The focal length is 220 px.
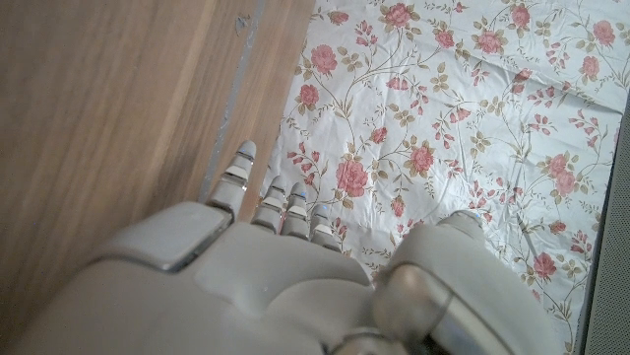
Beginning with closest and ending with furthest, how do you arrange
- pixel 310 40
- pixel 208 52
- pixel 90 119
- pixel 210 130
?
pixel 90 119 → pixel 208 52 → pixel 210 130 → pixel 310 40

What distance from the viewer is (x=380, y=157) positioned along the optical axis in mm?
540

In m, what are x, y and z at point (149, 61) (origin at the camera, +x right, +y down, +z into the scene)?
(-0.097, -0.065, 0.125)

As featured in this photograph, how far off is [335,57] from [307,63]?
0.225ft

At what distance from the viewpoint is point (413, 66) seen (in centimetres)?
54.7

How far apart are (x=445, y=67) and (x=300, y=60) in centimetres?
36.2

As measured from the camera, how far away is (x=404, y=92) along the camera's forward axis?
0.551 m

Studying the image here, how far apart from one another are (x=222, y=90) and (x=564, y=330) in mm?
904

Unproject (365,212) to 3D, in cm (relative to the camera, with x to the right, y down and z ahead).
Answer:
(11.1, 6.1, 52.4)

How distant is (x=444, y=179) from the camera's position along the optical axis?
53.5 centimetres

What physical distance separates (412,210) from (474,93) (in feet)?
1.066

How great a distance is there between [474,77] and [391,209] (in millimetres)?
379

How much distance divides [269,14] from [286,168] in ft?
0.957

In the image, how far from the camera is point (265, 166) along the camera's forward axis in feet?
1.552

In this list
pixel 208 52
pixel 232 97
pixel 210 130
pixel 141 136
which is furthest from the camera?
pixel 232 97

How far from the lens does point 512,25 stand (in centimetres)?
55.4

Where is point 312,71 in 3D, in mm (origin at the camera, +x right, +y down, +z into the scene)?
(-17, -253, 530)

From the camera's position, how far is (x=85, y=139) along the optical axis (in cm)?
10.3

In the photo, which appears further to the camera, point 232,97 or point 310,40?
point 310,40

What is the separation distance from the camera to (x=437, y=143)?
0.546 metres

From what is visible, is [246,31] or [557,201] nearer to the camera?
[246,31]

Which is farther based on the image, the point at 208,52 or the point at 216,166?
the point at 216,166

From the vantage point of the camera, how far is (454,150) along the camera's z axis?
54.5 cm
